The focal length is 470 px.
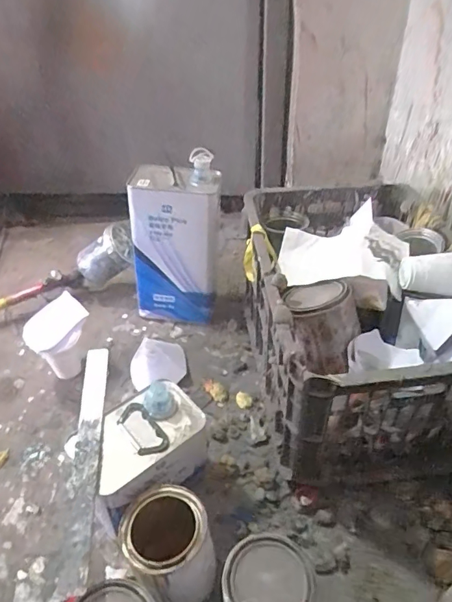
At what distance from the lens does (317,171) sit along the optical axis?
3.972 ft

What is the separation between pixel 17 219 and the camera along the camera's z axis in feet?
4.613

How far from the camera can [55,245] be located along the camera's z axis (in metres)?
1.320

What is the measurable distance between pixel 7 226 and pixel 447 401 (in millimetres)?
1238

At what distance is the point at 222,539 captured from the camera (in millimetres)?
700

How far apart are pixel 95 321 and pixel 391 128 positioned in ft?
2.803

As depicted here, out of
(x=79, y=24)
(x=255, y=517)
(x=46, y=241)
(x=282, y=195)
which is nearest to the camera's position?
(x=255, y=517)

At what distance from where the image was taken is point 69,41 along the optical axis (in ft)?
3.697

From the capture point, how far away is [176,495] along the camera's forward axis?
2.015 ft

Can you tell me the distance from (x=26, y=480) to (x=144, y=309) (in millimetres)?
411

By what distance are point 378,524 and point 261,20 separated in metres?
0.907

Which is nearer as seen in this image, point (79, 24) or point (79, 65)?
point (79, 24)

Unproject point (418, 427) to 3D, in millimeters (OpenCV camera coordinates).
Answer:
(279, 183, 676)

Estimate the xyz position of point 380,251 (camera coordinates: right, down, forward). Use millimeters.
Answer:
(251, -80, 754)

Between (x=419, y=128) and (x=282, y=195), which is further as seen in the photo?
(x=419, y=128)

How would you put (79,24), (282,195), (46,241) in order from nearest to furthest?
(282,195), (79,24), (46,241)

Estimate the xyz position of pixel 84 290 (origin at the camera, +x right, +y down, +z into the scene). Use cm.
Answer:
(-34.0, -2.4, 111.5)

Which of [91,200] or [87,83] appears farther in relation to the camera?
[91,200]

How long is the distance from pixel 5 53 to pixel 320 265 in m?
0.951

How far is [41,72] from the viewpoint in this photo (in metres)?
1.196

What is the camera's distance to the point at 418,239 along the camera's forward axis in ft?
2.657

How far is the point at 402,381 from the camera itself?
1.841 feet

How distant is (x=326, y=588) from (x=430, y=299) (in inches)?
17.34
